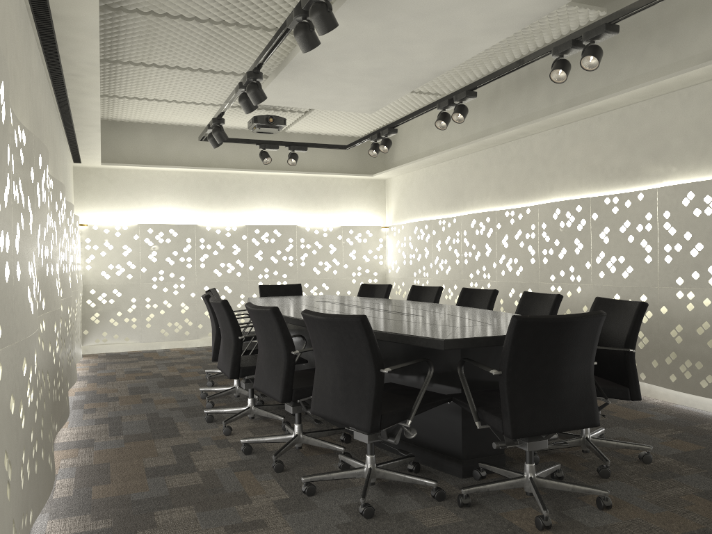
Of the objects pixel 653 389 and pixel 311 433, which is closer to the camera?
pixel 311 433

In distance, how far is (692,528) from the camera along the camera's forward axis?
2.16m

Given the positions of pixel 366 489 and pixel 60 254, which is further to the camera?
pixel 60 254

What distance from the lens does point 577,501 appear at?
242 cm

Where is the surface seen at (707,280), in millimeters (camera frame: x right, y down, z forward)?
(2126, 82, 3729)

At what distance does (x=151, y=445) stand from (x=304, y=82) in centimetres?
244

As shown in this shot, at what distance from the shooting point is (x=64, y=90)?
373 centimetres

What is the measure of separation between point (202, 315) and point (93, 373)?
5.49 ft

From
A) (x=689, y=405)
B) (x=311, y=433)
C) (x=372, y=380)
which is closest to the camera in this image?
(x=372, y=380)

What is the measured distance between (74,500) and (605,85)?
4.25 m

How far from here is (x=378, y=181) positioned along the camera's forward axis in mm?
8003

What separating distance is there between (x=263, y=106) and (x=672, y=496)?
490 cm

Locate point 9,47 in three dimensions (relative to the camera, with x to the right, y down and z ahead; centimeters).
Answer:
(-114, -72, 203)

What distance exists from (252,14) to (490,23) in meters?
1.54

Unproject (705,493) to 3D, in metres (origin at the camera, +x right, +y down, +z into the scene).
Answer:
(1.41, 0.91, 2.48)

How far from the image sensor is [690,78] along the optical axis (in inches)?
145

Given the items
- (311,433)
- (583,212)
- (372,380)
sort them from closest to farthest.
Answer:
1. (372,380)
2. (311,433)
3. (583,212)

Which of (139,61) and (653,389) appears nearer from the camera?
(653,389)

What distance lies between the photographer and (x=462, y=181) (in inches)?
249

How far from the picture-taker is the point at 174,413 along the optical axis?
3.96 metres

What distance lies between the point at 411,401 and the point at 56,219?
6.72 feet

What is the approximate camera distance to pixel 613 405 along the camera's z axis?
13.1 ft

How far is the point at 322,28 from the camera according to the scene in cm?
249
